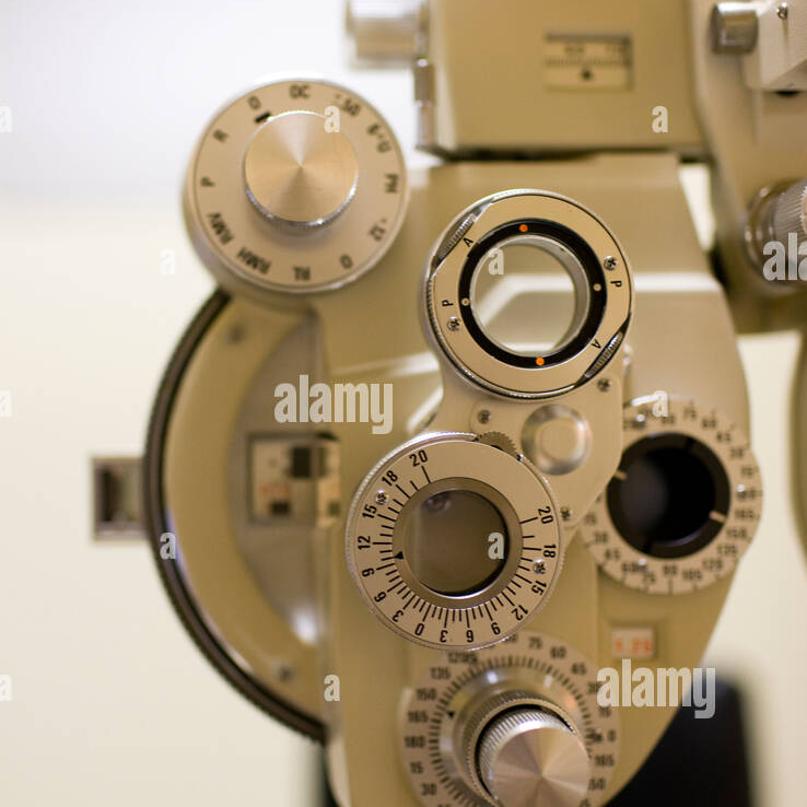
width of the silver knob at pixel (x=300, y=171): 0.026m
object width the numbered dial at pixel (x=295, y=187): 0.050m
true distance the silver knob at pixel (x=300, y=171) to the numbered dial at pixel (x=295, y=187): 0.004m
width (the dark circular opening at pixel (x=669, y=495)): 0.028m
